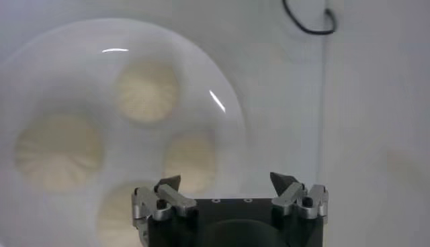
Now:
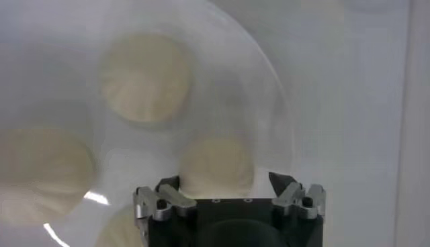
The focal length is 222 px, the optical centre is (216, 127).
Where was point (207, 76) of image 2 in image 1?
[190, 94]
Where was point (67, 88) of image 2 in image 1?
[89, 92]
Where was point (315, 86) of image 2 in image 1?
[262, 108]
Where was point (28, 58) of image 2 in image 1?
[65, 68]
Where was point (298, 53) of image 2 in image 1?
[251, 84]
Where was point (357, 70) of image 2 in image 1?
[290, 99]
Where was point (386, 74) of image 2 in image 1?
[309, 104]
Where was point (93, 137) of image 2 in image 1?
[104, 130]
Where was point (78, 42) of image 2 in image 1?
[102, 60]
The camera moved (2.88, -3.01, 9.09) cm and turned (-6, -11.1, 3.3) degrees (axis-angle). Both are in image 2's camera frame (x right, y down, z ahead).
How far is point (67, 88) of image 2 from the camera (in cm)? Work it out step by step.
In image 1: (89, 92)
Lens distortion: small
Without the rotation = (89, 92) rotated by (6, 11.1, -3.3) degrees = (137, 77)
Parallax in x = 137 - 67 = 70 px
Pixels from centre = 137 - 216 = -79 px
Depth = (focal length × move right - pixels from centre × move ahead) / parallax = (222 × 2.88 - (-79) × 9.09) / 70 = (639.36 - (-718.11)) / 70 = 1357.47 / 70 = 19.4 cm
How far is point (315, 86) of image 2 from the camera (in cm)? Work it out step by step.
In image 1: (262, 108)
Lens distortion: small
Without the rotation = (262, 108) rotated by (6, 11.1, -3.3) degrees = (309, 78)
Parallax in y = 78 - 86 = -8 px, too small to triangulate
Estimated depth ≈ 27.8 cm
